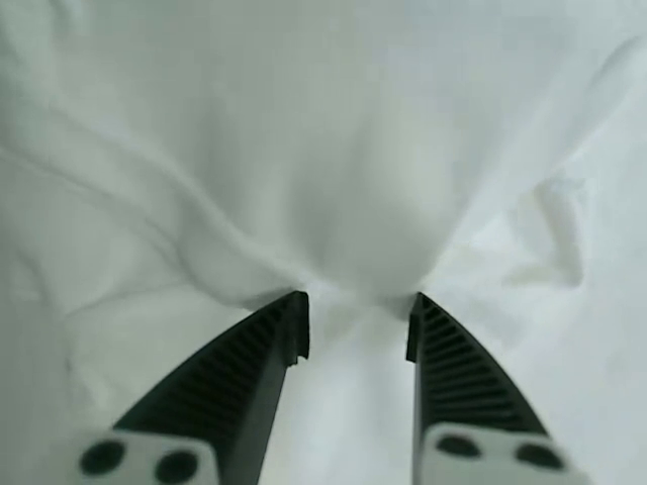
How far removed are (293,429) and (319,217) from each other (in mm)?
75

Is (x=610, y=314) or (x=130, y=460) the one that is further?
(x=610, y=314)

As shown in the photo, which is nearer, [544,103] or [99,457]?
[99,457]

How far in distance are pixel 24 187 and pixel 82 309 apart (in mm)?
39

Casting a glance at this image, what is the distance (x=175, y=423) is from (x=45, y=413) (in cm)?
9.6

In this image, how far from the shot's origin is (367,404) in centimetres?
15.0

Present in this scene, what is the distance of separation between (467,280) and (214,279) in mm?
74

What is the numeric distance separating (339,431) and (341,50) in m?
0.119

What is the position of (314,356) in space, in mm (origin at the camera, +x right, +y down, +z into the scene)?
(-1, 38, 144)

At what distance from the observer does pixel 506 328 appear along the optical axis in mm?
140

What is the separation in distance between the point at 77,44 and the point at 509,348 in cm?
14.8

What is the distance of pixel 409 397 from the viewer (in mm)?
149

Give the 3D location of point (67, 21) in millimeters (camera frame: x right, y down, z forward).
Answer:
(-62, -53, 113)

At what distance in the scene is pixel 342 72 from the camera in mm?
116

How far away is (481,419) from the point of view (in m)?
0.083

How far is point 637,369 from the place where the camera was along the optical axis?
0.476ft

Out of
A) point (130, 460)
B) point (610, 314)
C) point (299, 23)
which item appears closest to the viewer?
point (130, 460)

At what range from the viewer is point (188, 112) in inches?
4.70

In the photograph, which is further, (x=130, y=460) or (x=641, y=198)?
(x=641, y=198)

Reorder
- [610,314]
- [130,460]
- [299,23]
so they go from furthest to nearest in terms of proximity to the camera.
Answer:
1. [610,314]
2. [299,23]
3. [130,460]

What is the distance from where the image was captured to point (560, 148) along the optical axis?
12.2 cm

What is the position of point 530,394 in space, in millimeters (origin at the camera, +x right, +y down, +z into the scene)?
(68, 51, 148)

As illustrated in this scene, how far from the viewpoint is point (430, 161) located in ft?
0.404
